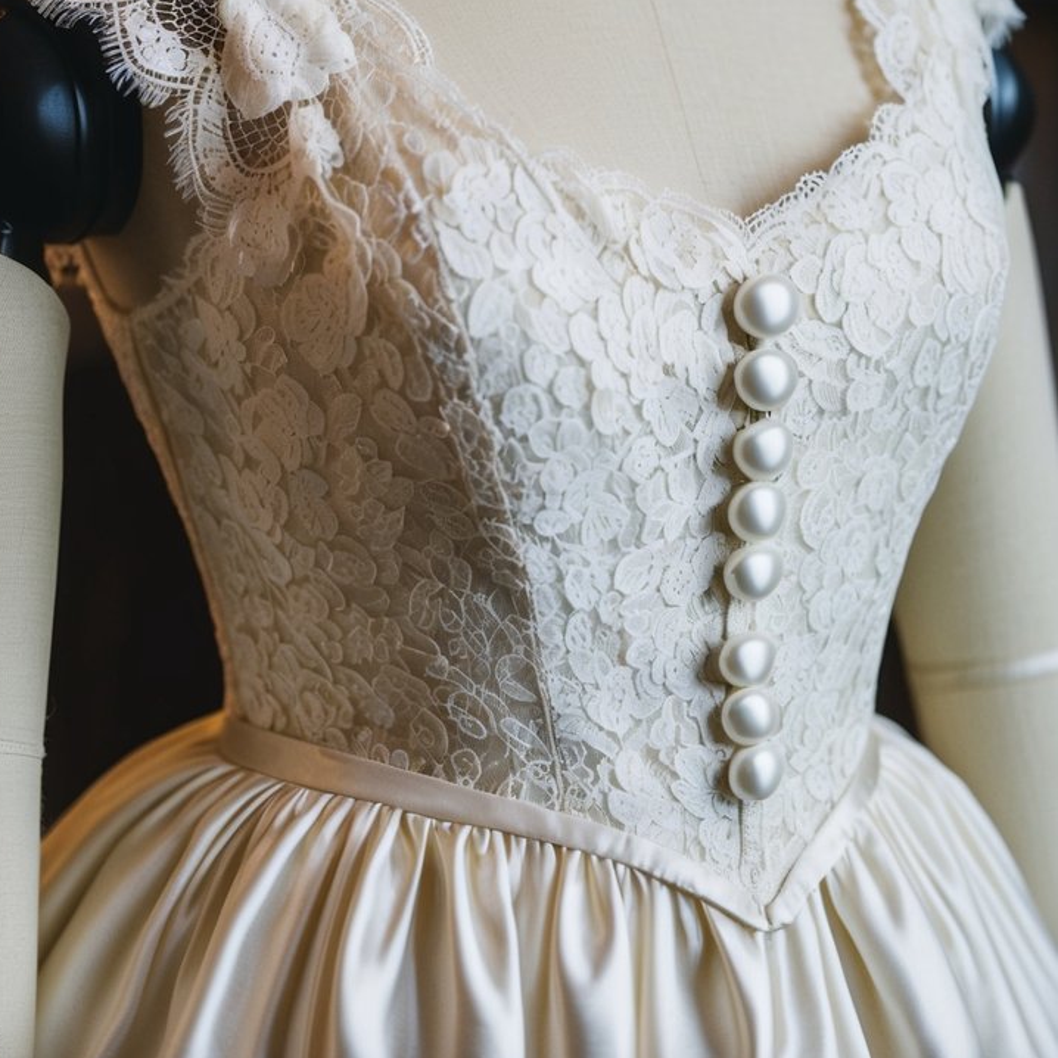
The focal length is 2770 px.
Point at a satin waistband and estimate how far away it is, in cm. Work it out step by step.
Pixel: (545, 821)
Edge pixels: (212, 746), (825, 870)
Apparent size = √((825 − 212)² + (870 − 746)²) = 625 px
Physical size ≈ 25.4 cm
Distance = focal length × physical size / apparent size = 2770 × 25.4 / 625 = 112.6 cm
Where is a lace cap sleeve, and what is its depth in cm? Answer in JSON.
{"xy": [174, 2], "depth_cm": 110.8}
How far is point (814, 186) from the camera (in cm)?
115.8
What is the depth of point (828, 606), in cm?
116.8
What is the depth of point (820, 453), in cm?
114.2
